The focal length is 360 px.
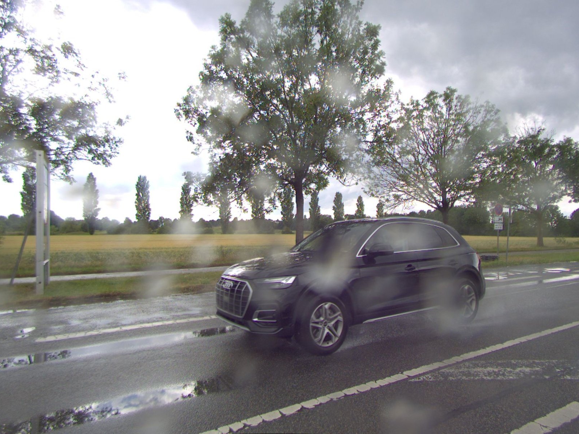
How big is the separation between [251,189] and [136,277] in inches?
401

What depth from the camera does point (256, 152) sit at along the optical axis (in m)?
19.7

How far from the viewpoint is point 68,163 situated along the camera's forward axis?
17353 millimetres

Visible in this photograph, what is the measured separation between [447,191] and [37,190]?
911 inches

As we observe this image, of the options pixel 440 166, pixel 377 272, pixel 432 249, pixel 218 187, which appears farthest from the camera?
pixel 440 166

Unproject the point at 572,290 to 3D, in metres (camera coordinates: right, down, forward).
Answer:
(6.43, 1.60, 8.33)

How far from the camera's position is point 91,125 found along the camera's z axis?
13652mm

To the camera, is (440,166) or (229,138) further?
(440,166)

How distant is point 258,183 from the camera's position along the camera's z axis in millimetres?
19563

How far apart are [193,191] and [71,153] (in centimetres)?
535

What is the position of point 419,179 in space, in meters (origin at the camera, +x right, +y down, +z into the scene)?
(9.13, -2.50, 25.47)

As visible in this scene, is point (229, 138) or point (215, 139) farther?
point (215, 139)

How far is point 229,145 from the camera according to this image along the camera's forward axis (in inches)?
581

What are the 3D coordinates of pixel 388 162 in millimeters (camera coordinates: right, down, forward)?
(7174, -3823, 26300)

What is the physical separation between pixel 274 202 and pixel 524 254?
50.9 ft

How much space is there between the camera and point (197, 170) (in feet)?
60.3

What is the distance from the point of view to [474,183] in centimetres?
2706

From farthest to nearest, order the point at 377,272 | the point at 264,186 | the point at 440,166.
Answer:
the point at 440,166 > the point at 264,186 > the point at 377,272

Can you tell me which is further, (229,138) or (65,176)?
(65,176)

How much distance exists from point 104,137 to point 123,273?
7056mm

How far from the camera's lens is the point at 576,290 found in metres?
8.24

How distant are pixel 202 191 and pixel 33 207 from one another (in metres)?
9.68

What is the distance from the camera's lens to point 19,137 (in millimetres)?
12884
